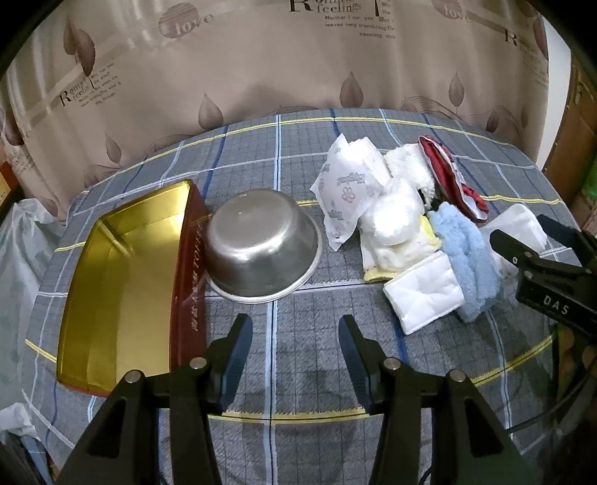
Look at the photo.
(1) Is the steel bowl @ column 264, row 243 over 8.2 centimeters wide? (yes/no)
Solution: Yes.
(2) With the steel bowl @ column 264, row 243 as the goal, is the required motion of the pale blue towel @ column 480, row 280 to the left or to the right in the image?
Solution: left
